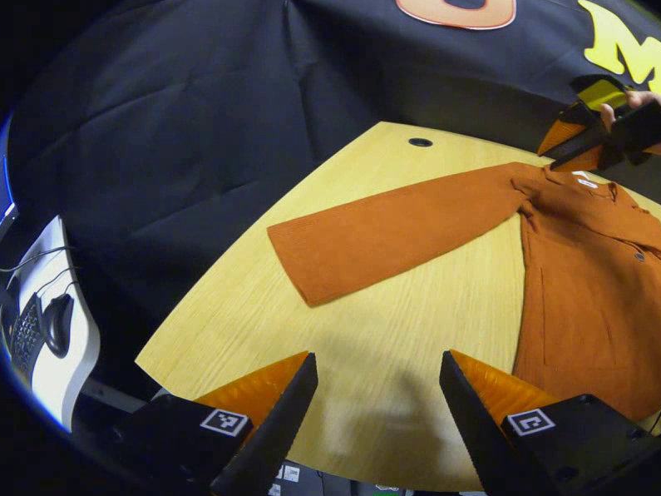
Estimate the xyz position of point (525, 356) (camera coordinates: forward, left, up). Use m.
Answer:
(0.157, -0.156, -0.104)

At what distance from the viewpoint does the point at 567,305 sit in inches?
7.22

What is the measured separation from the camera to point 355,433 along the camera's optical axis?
139 mm

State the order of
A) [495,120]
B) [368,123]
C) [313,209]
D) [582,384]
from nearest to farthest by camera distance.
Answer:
[582,384]
[313,209]
[495,120]
[368,123]

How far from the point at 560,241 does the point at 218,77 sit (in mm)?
759

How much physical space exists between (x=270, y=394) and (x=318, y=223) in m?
0.236

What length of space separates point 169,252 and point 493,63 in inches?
39.34

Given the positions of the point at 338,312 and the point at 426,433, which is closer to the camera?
the point at 426,433

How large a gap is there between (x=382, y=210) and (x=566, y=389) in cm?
30.5

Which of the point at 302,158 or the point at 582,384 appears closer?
the point at 582,384

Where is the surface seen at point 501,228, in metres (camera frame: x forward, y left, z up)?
(0.291, -0.220, 0.030)

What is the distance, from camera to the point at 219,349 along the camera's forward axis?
0.196 m

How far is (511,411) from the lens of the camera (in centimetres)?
6.5

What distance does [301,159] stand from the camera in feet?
2.370

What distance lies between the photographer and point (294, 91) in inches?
22.60

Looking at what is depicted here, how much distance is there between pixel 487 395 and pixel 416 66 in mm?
671

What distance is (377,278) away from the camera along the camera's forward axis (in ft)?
0.803

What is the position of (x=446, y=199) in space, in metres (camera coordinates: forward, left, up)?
(0.338, -0.159, 0.079)

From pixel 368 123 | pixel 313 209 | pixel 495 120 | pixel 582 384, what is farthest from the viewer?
pixel 368 123

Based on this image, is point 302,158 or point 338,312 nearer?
point 338,312

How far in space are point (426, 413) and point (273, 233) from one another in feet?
0.825

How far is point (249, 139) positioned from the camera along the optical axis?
611 mm

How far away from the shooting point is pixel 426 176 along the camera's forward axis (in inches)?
15.68
